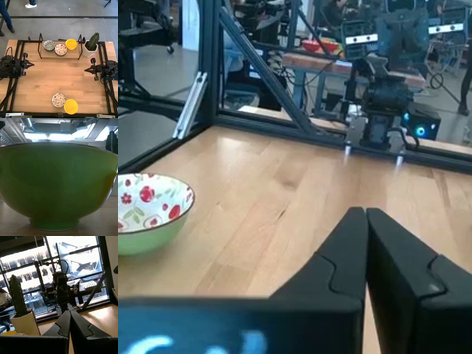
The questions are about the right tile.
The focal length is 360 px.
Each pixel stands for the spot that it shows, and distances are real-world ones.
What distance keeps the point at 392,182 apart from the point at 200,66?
45.4 centimetres

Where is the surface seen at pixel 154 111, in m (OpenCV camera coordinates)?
(-0.304, -0.144, 0.821)

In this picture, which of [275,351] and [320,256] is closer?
[275,351]

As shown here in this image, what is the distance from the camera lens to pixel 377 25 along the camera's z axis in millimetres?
538

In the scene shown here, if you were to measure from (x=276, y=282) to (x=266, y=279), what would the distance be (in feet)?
0.040

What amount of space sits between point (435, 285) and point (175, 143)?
66.4cm

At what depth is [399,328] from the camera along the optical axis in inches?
2.82

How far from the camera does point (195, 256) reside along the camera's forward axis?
15.67 inches

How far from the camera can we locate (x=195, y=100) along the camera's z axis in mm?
731

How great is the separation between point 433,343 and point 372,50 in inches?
21.86

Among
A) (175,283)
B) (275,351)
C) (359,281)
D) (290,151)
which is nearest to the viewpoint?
(275,351)

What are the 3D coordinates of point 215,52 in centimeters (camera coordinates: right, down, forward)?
(-15.8, -25.2, 74.7)

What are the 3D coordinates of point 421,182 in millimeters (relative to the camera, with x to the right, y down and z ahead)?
(230, 10, 643)

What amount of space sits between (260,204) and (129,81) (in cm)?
51.8

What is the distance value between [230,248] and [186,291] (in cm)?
7.8

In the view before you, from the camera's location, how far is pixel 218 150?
0.679m

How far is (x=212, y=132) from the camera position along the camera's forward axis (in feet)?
2.478

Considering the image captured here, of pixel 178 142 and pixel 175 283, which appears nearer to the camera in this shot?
pixel 175 283

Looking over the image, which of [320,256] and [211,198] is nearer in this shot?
[320,256]

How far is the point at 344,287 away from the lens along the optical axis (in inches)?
2.45

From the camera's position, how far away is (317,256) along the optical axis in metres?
0.074

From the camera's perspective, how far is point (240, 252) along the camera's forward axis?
41.3cm

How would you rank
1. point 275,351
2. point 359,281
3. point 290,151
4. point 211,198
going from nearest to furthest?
point 275,351, point 359,281, point 211,198, point 290,151
